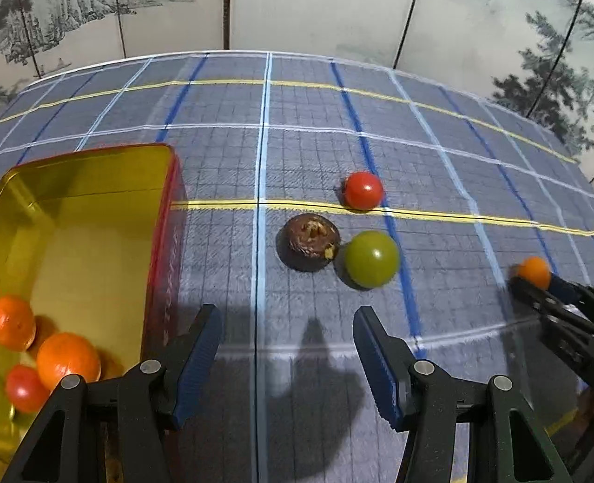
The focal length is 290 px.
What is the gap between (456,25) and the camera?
0.54 metres

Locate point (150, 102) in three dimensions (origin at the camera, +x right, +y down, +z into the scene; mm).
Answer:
(-178, -170, 287)

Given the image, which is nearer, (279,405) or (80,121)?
(279,405)

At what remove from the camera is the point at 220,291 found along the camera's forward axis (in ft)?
0.57

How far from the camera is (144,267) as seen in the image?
17.3 cm

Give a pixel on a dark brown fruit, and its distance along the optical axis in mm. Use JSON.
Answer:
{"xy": [311, 243], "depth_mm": 176}

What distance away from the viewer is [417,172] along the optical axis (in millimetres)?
266

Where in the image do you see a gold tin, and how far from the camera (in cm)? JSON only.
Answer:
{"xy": [66, 182], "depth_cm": 17.9}

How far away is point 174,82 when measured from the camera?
1.050 ft

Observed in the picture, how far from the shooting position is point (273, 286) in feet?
0.59

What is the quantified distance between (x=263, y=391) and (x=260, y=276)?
0.240 feet

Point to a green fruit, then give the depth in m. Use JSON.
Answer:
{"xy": [372, 258], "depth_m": 0.166}

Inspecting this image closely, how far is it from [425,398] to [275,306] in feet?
0.40

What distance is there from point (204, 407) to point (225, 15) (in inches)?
32.75

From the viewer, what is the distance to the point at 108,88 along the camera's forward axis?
30.9cm

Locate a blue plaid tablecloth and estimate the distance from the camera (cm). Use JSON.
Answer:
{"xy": [447, 140], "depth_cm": 31.6}

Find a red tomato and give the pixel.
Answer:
(24, 387)

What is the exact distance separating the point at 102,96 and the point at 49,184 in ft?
0.68

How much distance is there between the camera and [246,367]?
5.92 inches

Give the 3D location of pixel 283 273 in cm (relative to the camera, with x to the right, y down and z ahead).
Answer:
(-0.9, 2.1, 18.7)

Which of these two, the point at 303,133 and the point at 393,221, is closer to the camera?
the point at 393,221
